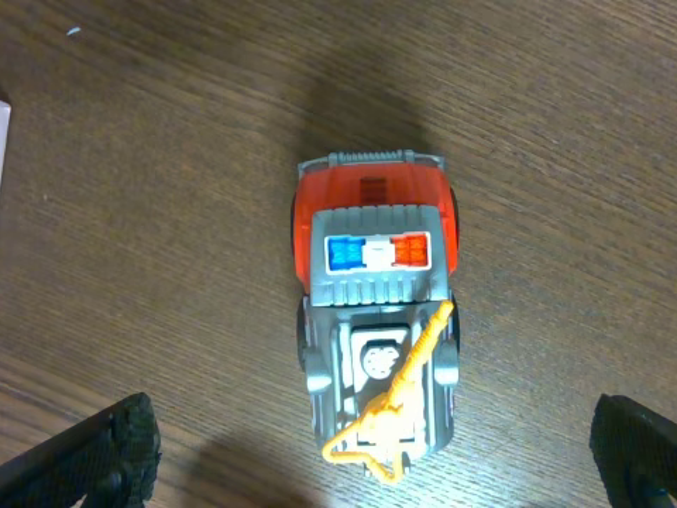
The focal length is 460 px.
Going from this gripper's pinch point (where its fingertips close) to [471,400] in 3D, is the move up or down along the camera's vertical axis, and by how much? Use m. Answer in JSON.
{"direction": "down", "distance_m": 0.033}

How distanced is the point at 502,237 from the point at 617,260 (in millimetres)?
54

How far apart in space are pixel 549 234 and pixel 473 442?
10.3 cm

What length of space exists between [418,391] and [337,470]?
0.10 meters

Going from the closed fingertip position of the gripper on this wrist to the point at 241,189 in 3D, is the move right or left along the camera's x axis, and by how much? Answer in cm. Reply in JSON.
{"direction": "left", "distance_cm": 4.9}

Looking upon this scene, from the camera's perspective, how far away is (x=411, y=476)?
214mm

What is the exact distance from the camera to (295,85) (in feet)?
0.65

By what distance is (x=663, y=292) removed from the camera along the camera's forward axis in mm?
198

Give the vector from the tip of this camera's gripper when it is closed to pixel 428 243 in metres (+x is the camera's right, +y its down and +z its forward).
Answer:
(0.018, -0.038, 0.036)

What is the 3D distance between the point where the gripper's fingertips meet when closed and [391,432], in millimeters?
41

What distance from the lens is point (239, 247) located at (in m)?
0.21

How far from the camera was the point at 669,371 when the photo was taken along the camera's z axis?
0.663 ft

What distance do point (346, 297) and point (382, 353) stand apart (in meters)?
0.02

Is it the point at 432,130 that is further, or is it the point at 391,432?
the point at 432,130

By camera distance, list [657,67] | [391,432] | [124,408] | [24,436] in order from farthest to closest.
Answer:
1. [24,436]
2. [657,67]
3. [391,432]
4. [124,408]

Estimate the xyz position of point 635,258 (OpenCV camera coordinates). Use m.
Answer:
(0.136, 0.002, 0.197)

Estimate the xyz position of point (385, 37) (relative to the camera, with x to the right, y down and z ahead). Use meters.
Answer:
(0.020, -0.092, 0.193)

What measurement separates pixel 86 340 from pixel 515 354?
0.20 meters

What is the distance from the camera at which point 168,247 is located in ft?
0.68

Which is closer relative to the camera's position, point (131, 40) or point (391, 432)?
point (391, 432)

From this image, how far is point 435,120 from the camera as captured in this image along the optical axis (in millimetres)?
196

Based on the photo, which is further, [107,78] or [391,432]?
[107,78]

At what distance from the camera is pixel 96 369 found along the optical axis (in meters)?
0.22

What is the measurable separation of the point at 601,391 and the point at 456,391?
0.226 ft

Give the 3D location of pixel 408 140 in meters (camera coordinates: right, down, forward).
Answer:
(0.031, -0.049, 0.197)

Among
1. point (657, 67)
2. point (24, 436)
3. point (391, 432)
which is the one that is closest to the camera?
point (391, 432)

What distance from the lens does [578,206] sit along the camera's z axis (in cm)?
19.6
